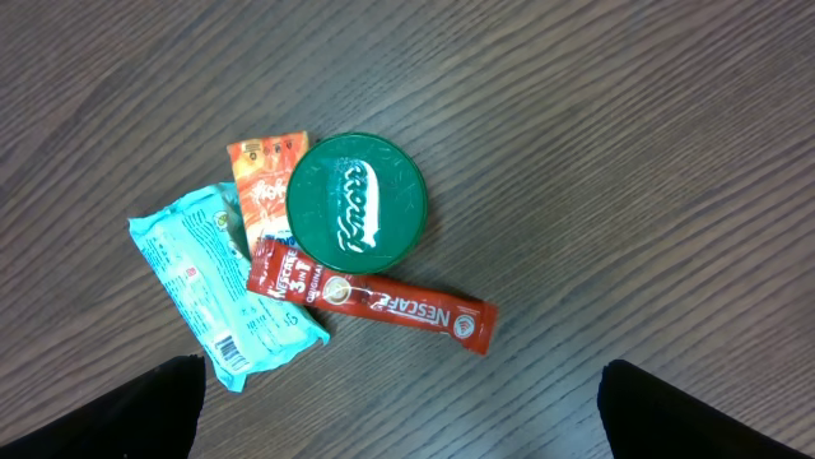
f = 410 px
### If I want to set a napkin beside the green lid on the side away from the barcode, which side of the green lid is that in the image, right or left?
right

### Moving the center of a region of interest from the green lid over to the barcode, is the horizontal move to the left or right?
left

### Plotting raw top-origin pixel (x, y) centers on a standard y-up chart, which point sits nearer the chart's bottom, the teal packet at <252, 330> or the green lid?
the green lid

